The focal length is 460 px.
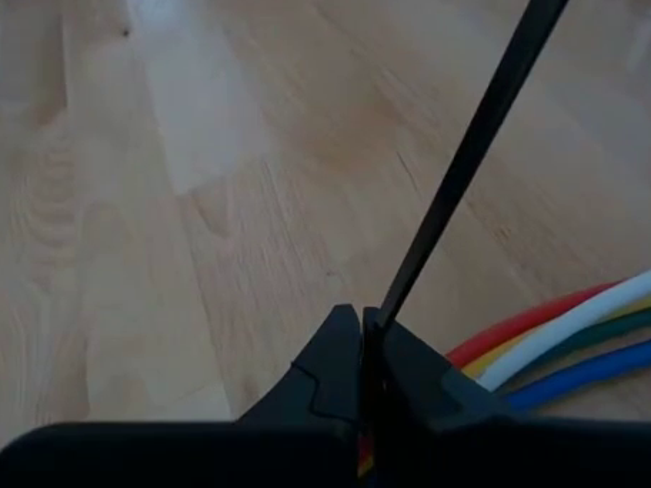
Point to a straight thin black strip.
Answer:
[470,149]

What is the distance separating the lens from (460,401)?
6.4 centimetres

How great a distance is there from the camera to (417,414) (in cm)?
6.2

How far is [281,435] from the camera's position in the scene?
0.116ft

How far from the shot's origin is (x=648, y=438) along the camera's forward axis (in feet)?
0.117
